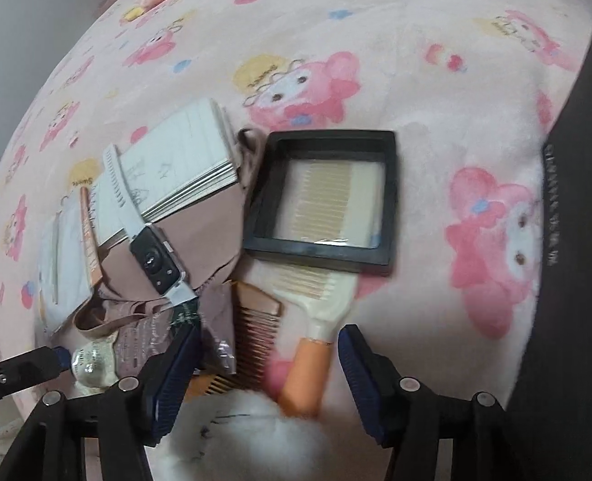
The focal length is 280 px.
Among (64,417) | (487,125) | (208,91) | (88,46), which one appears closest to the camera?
(64,417)

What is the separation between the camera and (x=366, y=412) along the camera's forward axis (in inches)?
2.91

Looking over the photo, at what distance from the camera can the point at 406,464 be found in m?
0.044

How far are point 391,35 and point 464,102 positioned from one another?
76mm

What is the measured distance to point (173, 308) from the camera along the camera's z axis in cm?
13.3

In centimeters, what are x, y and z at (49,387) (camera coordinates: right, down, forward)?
(-21.2, 12.7, 14.8)

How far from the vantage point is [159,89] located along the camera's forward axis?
202 mm

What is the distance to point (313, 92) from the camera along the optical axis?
0.533ft

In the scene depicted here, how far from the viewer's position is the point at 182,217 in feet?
0.527

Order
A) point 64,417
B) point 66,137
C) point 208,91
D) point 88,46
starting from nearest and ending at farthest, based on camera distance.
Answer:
point 64,417
point 208,91
point 66,137
point 88,46

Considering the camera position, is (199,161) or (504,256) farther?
(199,161)

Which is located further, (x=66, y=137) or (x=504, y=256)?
(x=66, y=137)

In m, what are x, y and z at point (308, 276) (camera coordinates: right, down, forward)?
(0.006, 0.017, 0.131)

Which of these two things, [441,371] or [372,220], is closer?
[441,371]

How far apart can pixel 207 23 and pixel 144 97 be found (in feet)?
0.350

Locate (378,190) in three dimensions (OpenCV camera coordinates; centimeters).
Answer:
(4.1, -2.5, 13.6)

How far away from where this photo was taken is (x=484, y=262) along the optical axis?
0.357 ft

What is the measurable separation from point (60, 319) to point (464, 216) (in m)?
0.272

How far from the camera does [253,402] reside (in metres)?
0.099

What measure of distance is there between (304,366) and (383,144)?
0.110m

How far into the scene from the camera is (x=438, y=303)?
0.110m

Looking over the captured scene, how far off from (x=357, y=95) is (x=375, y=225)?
0.082 m

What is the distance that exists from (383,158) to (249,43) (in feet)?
0.525
